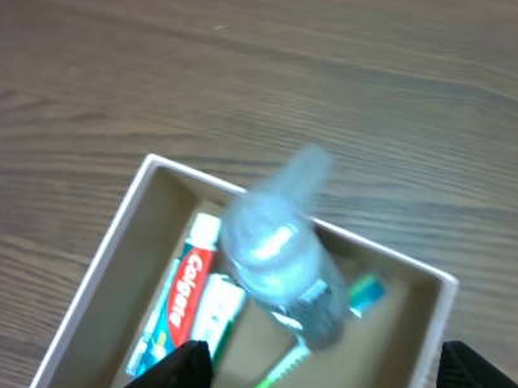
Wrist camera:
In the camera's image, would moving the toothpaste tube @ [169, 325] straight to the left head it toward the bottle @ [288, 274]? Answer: no
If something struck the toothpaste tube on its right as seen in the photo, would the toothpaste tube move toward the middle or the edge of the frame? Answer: the edge
